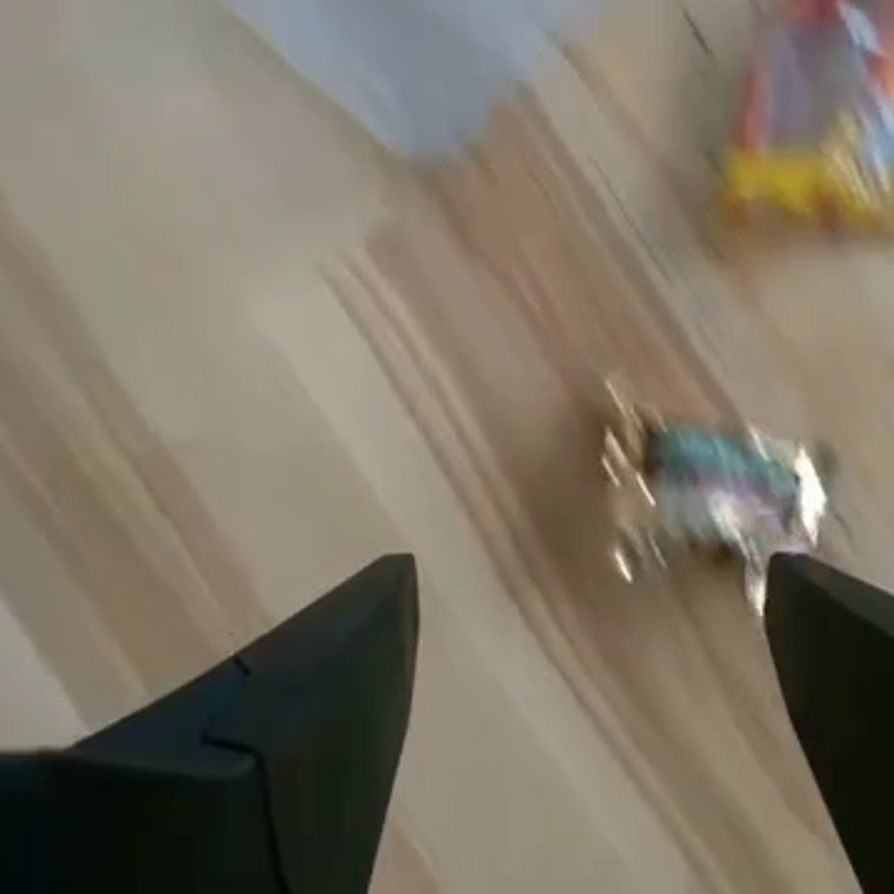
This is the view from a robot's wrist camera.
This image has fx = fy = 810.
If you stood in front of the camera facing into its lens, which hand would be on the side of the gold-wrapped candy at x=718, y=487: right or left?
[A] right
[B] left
B

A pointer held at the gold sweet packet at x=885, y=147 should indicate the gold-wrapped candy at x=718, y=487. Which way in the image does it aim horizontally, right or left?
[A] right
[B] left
B

